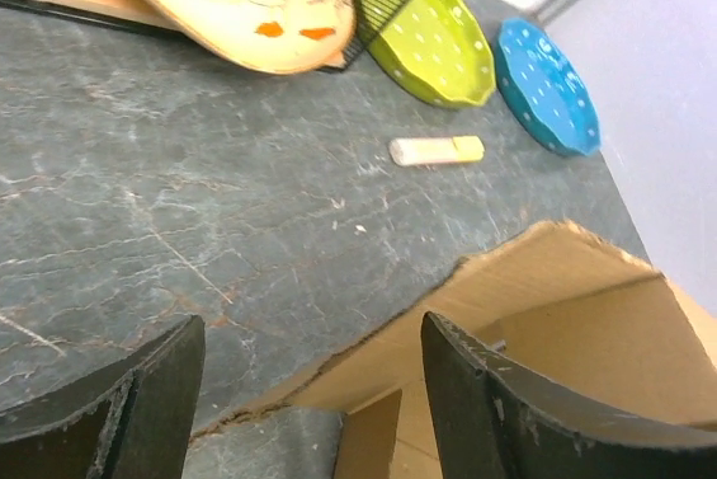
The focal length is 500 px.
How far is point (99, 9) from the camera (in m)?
0.286
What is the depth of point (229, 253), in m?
0.289
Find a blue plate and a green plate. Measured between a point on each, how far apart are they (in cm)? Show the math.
Blue plate: at (541, 85), depth ≈ 62.9 cm
Green plate: at (433, 48), depth ≈ 50.0 cm
Offset across the image ≈ 16.8 cm
Depth offset = 62.9 - 50.0 = 12.9 cm
Straight-line distance = √(offset across the image² + depth offset²) = √(16.8² + 12.9²) = 21.2 cm
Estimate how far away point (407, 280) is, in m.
0.366
